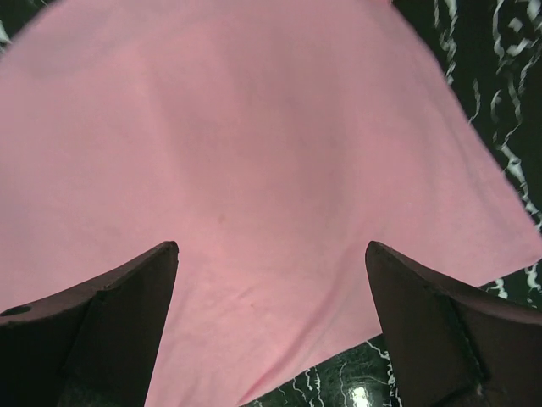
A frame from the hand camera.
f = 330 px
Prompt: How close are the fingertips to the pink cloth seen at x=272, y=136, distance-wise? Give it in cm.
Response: 20.2

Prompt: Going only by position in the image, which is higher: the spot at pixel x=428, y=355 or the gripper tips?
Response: the gripper tips

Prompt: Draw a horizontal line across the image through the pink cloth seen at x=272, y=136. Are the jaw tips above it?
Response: no

